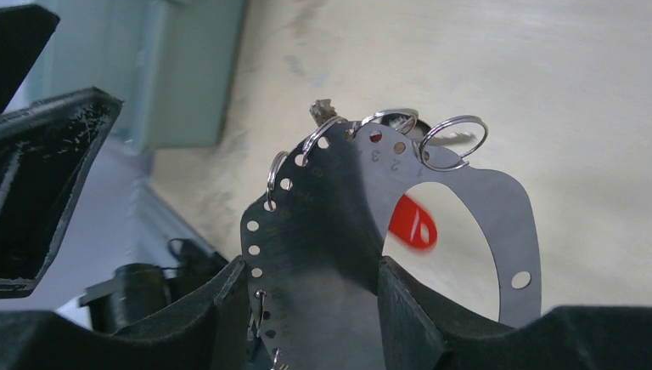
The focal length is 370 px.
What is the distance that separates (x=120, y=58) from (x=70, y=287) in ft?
1.565

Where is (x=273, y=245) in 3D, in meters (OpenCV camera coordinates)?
(-0.019, 0.021, 0.131)

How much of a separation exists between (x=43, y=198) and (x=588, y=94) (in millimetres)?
298

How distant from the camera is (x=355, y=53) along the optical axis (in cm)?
35.1

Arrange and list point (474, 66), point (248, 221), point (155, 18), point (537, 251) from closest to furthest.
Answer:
1. point (248, 221)
2. point (537, 251)
3. point (474, 66)
4. point (155, 18)

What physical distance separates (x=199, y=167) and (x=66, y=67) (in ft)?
0.700

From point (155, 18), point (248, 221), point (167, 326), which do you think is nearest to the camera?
point (167, 326)

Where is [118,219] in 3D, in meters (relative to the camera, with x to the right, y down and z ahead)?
(-0.379, 0.064, 0.664)

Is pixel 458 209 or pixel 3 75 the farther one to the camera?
pixel 458 209

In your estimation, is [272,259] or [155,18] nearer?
[272,259]

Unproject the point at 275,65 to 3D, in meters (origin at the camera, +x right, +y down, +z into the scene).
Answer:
(-0.058, -0.138, 0.424)

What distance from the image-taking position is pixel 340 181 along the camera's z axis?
129 millimetres

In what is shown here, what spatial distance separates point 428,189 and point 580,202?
0.104 m

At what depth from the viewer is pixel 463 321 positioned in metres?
0.075

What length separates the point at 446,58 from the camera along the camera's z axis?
292 millimetres

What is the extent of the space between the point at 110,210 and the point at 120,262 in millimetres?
111

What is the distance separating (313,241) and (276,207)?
0.018m

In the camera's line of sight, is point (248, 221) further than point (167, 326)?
Yes

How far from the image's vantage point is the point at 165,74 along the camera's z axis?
0.397 meters

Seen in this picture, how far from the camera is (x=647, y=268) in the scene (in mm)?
213

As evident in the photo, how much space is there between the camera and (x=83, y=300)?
0.371 metres

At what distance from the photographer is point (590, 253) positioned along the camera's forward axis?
9.08 inches

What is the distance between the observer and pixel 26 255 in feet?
0.478
